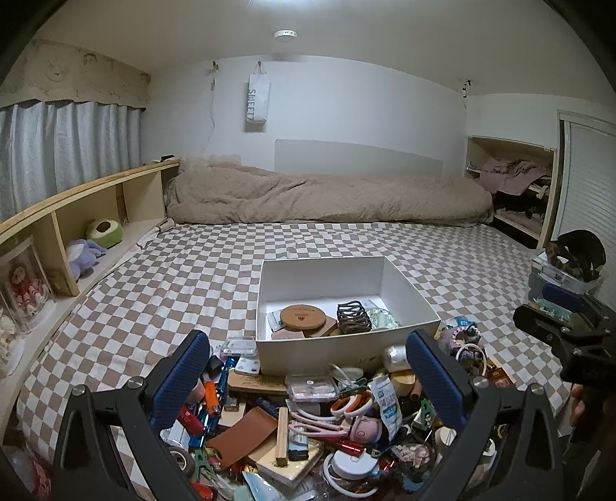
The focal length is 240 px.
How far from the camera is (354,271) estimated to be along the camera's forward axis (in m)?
0.570

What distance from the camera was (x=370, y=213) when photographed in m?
1.113

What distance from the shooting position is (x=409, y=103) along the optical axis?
45.66 inches

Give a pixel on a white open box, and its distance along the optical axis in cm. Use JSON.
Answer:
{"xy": [347, 339], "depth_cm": 32.3}

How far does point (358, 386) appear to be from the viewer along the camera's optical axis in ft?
0.984

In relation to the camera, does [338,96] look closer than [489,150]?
Yes

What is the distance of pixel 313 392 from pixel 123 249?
0.815 meters

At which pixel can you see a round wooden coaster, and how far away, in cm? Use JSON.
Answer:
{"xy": [302, 317], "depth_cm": 47.5}

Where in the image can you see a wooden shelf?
[89,216]

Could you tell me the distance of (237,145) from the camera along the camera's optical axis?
1.200m

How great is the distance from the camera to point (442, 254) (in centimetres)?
84.5

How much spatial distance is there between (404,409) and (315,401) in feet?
0.452

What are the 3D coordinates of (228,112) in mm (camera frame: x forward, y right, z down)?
(1098, -437, -865)

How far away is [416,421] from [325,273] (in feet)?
1.258

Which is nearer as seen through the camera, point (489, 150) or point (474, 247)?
point (474, 247)

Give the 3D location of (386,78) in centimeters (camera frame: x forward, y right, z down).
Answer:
(107.1, 50.6, -115.8)

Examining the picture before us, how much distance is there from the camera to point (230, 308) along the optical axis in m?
0.547

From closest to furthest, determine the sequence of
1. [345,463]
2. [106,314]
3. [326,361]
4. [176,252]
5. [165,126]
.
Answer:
1. [345,463]
2. [326,361]
3. [106,314]
4. [176,252]
5. [165,126]

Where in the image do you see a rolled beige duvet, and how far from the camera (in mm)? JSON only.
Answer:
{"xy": [327, 197], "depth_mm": 1135}

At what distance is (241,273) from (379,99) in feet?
4.280

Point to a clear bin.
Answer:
(566, 278)

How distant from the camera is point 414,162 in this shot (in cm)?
134.6
